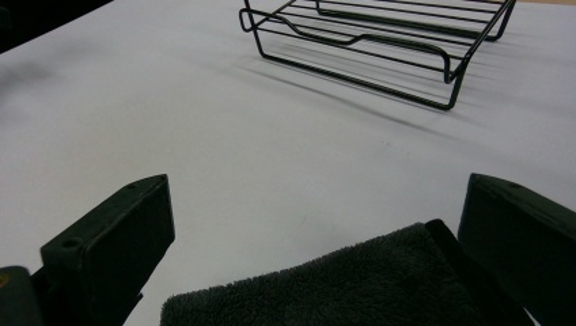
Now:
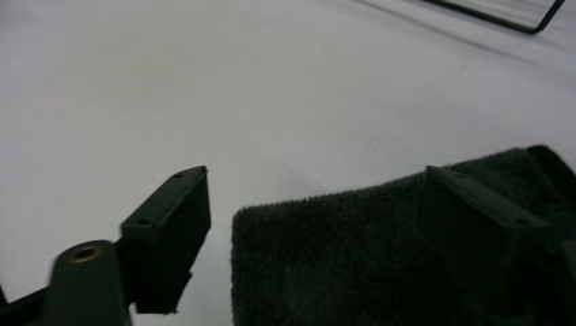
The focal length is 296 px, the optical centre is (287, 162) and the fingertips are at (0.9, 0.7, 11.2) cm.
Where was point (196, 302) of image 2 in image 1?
out of view
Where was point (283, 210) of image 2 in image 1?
[206, 297]
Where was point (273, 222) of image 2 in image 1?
[196, 309]
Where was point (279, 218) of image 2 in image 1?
[202, 305]
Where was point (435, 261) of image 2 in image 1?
out of view
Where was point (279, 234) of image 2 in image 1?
[201, 322]
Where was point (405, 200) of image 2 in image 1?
[320, 279]
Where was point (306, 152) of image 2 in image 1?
[247, 232]
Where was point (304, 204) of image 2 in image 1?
[228, 289]
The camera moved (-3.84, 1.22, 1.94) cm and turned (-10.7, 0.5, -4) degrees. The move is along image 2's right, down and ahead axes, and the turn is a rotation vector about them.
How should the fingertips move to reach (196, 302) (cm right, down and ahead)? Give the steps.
Same point in image 1: out of view, so can't triangulate
Estimated depth ≈ 13.4 cm
Right of the camera = (x - centre x) * depth / focal length = (196 - 287) * 13.4 / 296 = -4.1 cm
Down from the camera = (y - centre y) * depth / focal length = (302 - 162) * 13.4 / 296 = 6.3 cm
Offset = (right, down, depth) - fingertips = (-4.1, 6.3, 13.4) - (0.9, 0.7, 11.2) = (-5.0, 5.6, 2.2) cm
Between the fingers? no
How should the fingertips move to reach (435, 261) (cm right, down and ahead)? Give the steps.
Same point in image 1: out of view, so can't triangulate
Estimated depth ≈ 10.3 cm
Right of the camera = (x - centre x) * depth / focal length = (435 - 287) * 10.3 / 296 = 5.2 cm
Down from the camera = (y - centre y) * depth / focal length = (261 - 162) * 10.3 / 296 = 3.4 cm
Offset = (right, down, depth) - fingertips = (5.2, 3.4, 10.3) - (0.9, 0.7, 11.2) = (4.3, 2.7, -0.9) cm
Between the fingers? no
